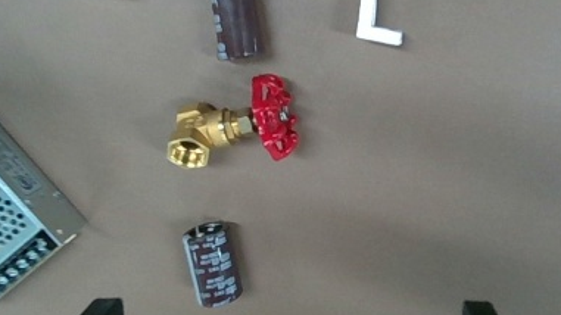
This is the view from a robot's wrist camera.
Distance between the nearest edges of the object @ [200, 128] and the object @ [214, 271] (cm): 4.2
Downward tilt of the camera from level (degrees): 75
